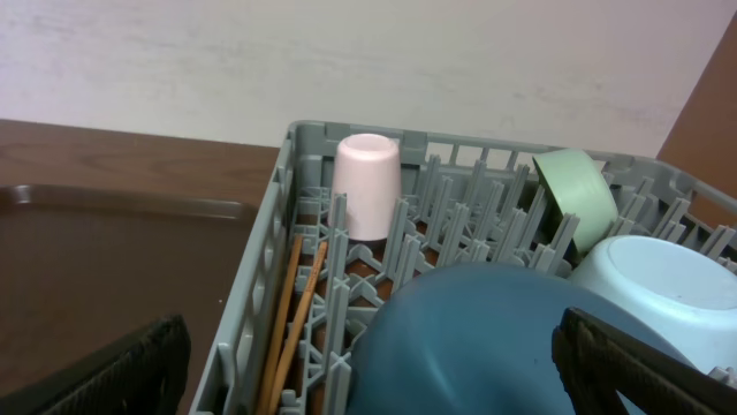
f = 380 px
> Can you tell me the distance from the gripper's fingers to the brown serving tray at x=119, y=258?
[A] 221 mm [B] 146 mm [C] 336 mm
C
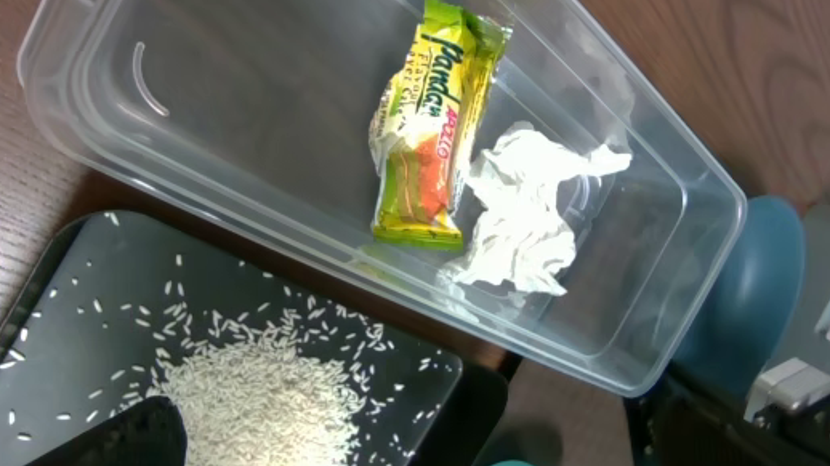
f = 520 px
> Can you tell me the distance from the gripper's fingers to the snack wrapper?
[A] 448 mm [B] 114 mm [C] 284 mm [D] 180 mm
D
